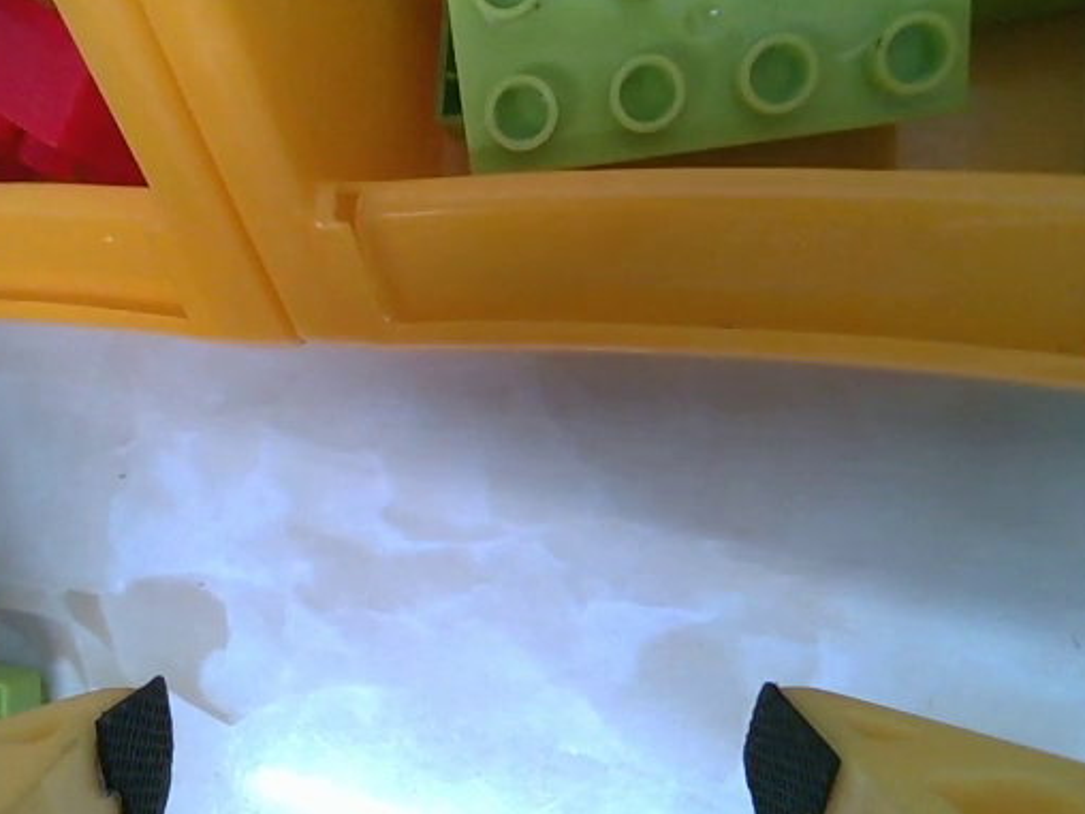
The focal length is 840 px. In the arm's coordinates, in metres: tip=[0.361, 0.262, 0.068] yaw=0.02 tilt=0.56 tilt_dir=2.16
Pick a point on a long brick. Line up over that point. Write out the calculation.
Long brick: pixel (708, 20)
Going straight down, the gripper lands at: (557, 619)
Error right in the picture ~ 0.027 m
Error up in the picture ~ 0.083 m
Picture right, in the arm's axes = (cos(yaw), sin(yaw)) = (cos(0.02), sin(0.02)) = (1.000, 0.020)
Picture up, in the arm's axes = (-sin(yaw), cos(yaw)) = (-0.020, 1.000)
Move = error right * picture right + error up * picture up = 0.027 * (1.000, 0.020) + 0.083 * (-0.020, 1.000) = (0.025, 0.084) m
Goal = tip + move = (0.361, 0.262) + (0.025, 0.084) = (0.386, 0.346) m
Length of the move = sqrt(0.025**2 + 0.084**2) = 0.088 m
Lined up before moving (within 0.02 m)? 0.088 >= 0.02, so no
